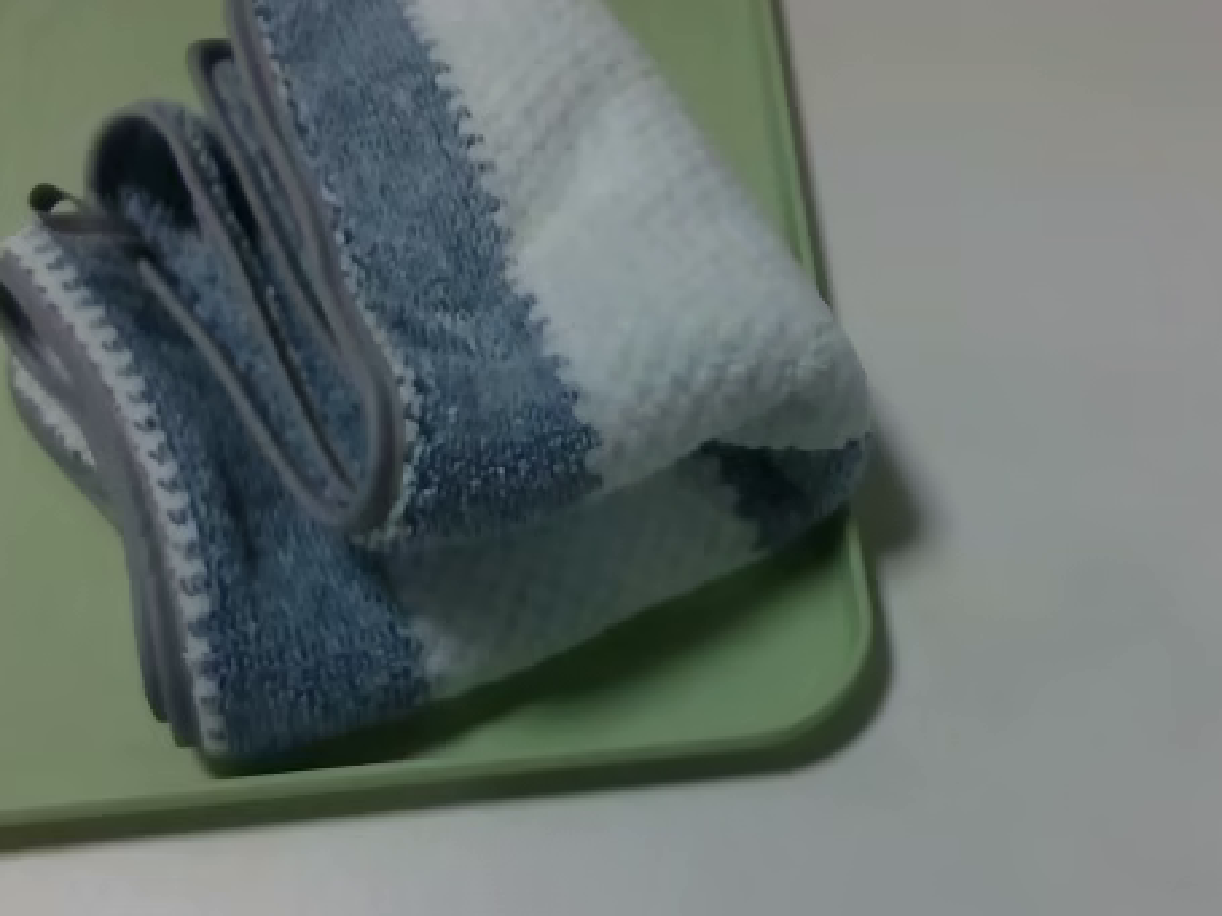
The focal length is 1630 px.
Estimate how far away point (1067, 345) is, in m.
0.453
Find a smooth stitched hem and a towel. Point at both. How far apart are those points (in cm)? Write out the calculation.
Smooth stitched hem: pixel (339, 304), depth ≈ 36.1 cm
Towel: pixel (441, 382), depth ≈ 34.4 cm
Offset across the image ≈ 3.2 cm
Depth offset = 36.1 − 34.4 = 1.7 cm
Straight-line distance = √(offset across the image² + depth offset²) = √(3.2² + 1.7²) = 3.6 cm
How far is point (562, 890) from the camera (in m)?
0.370
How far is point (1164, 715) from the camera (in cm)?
39.4
